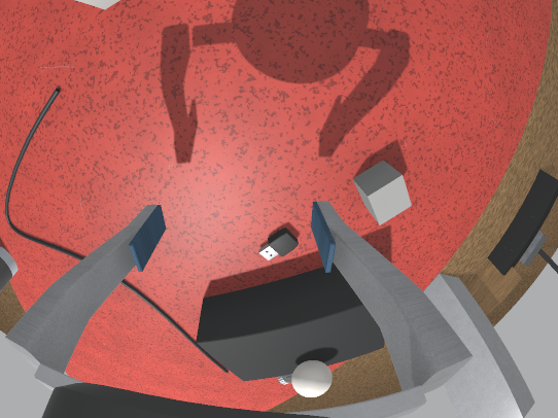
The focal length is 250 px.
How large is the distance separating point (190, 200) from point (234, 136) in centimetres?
5.9

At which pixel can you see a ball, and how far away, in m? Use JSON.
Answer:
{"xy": [312, 378], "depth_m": 0.187}

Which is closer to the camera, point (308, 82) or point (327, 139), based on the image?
point (308, 82)

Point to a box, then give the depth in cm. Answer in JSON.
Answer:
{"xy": [287, 325], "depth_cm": 17.9}

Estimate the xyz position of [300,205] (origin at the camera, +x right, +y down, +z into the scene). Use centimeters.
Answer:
(1.6, -0.3, 18.5)

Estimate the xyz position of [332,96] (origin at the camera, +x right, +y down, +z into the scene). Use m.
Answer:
(0.036, -0.073, 0.146)

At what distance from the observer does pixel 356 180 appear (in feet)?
0.57

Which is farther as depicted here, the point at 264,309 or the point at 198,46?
the point at 264,309

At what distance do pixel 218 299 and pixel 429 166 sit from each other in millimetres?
227

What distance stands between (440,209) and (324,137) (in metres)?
0.14

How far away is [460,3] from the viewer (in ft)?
0.35

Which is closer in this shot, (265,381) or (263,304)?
(263,304)

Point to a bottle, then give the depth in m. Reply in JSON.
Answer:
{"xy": [1, 276], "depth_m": 0.162}

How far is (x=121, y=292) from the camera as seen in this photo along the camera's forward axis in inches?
8.76

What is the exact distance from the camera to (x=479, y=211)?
21.4cm

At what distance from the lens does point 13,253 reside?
0.609ft

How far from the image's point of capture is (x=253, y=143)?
158 mm

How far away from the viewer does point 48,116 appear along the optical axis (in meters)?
0.12

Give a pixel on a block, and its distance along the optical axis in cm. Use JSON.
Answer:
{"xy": [383, 192], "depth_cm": 15.3}

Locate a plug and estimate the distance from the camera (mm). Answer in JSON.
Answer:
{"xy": [279, 244], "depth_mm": 191}

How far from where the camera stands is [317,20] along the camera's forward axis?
11.9cm

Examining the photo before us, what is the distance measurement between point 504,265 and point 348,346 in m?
2.07
